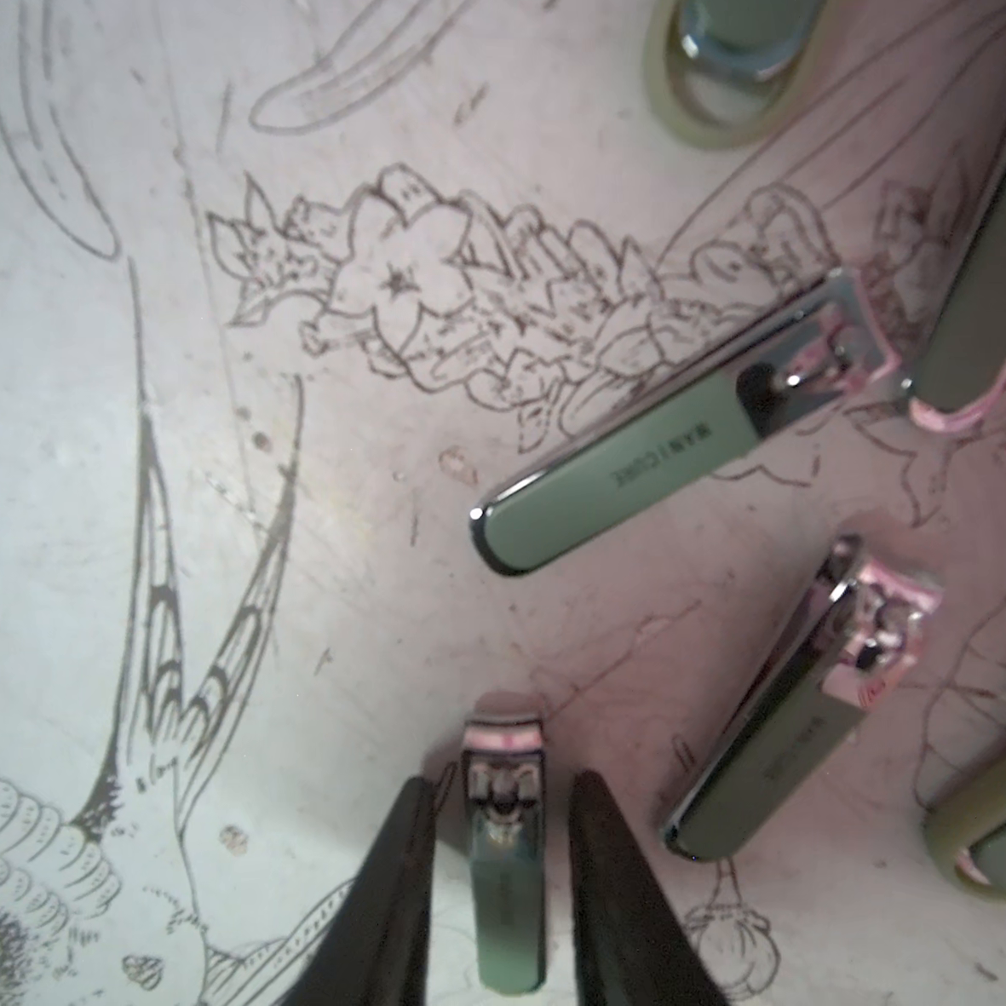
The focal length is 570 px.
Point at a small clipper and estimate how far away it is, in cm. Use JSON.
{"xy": [851, 638], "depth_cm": 7.4}
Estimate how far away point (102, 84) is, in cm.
7.2
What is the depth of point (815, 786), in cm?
9.5
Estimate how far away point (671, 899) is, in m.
0.102
